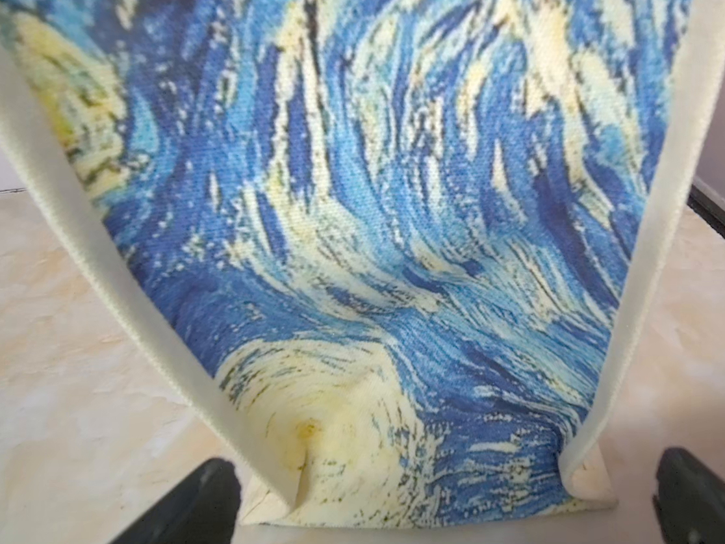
the spot at pixel column 329, row 171 camera depth = 105 mm
the spot at pixel column 426, row 422/the spot at pixel column 464, row 44 closer to camera = The spot at pixel column 464, row 44
more remote of the spot at pixel column 145, row 542 and the spot at pixel column 26, row 325 = The spot at pixel column 26, row 325
depth reading for the spot at pixel column 303, row 382 = 179 mm
straight-line distance the spot at pixel column 303, row 382 to the spot at pixel column 145, row 542 = 98 mm
